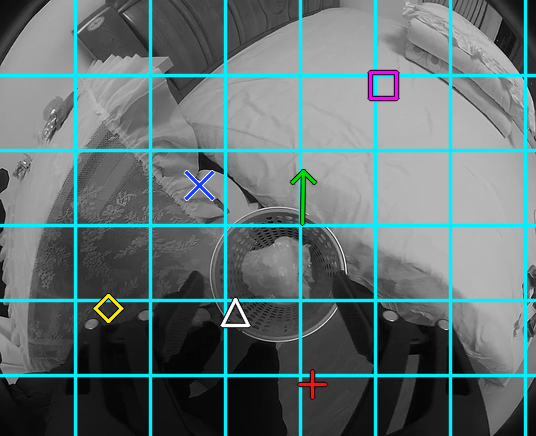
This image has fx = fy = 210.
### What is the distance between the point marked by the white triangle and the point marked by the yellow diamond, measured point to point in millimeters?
Around 291 mm.

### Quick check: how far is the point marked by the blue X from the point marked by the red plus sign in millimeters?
Around 998 mm.

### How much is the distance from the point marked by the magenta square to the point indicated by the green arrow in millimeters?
Around 460 mm.

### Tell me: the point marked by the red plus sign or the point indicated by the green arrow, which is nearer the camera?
The point indicated by the green arrow.

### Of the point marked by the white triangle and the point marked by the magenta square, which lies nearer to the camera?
The point marked by the white triangle.

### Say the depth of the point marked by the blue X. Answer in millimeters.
Around 327 mm.

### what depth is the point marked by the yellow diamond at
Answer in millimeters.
Around 325 mm.

